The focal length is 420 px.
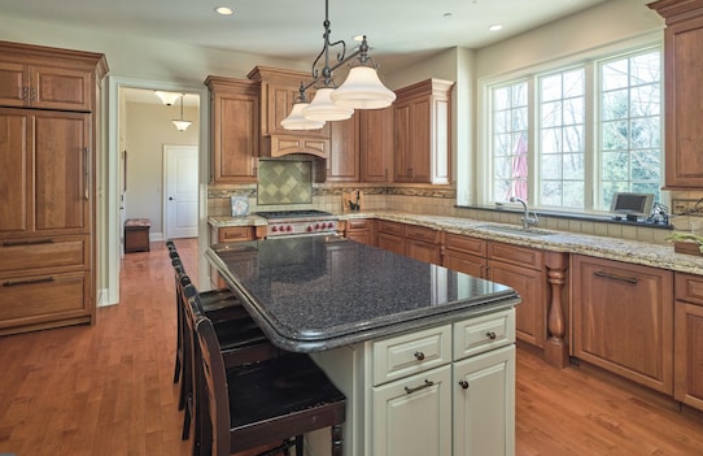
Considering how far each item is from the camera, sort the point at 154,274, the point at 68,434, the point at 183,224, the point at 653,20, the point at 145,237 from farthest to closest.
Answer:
the point at 183,224, the point at 145,237, the point at 154,274, the point at 653,20, the point at 68,434

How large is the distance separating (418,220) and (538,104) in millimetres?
1606

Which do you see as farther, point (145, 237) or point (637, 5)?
point (145, 237)

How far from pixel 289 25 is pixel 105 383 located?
10.8 feet

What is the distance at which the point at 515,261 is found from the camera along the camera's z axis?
3251 mm

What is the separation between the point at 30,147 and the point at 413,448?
371cm

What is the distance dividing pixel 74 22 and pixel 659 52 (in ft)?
16.1

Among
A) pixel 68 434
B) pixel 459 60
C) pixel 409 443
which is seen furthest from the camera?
pixel 459 60

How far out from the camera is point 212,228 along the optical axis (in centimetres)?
458

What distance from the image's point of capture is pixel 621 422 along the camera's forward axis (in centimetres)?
236

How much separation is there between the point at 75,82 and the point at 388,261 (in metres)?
3.15

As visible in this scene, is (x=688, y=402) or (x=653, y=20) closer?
(x=688, y=402)

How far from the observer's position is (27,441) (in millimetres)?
2137

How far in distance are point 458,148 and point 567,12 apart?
1.57m

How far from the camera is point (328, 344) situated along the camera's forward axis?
1.27 m

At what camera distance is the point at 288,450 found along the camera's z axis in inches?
81.5

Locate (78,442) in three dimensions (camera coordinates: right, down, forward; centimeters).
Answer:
(-137, 107, 214)

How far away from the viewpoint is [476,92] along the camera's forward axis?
15.4ft

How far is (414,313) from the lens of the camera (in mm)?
1456

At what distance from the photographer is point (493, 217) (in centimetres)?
427

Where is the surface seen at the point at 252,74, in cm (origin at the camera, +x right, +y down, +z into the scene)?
(-107, -165, 450)

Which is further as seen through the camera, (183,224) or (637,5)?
(183,224)

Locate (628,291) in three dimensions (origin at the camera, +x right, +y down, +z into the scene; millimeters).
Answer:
(1657, 378, 2589)
